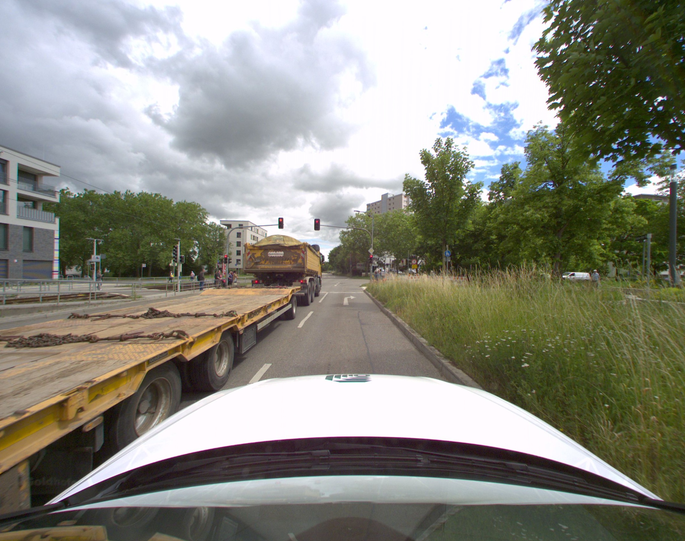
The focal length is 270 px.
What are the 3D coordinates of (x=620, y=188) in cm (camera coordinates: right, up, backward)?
(1541, 447, -1509)

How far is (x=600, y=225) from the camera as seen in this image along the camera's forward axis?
16177 mm

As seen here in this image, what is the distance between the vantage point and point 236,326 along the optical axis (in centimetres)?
394

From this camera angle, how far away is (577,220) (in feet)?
56.2

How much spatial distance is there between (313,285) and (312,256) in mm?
1479

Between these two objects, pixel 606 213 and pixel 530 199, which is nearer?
pixel 606 213

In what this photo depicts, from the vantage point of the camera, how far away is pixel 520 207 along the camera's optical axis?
60.4 ft

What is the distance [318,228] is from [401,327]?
738 inches

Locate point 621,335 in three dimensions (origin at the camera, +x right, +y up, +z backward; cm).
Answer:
(354, -82, -345)

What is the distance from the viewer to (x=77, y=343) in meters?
2.45

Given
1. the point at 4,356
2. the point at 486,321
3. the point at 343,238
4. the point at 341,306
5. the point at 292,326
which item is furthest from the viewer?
the point at 343,238

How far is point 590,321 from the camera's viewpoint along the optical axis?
396cm

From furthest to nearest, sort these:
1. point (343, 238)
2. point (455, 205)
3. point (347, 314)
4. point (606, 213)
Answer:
point (343, 238) → point (606, 213) → point (455, 205) → point (347, 314)

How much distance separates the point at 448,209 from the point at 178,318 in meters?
10.7

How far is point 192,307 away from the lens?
16.4 feet

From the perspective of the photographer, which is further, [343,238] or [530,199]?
[343,238]

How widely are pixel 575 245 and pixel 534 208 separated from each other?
6.52m

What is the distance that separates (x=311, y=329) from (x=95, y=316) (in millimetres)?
4355

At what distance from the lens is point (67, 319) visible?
3749mm

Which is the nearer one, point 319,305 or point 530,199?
point 319,305

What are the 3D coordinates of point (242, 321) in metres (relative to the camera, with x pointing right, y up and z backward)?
(-1.56, -0.80, -4.30)

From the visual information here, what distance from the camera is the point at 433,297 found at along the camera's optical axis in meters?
7.47

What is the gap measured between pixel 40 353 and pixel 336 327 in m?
5.93
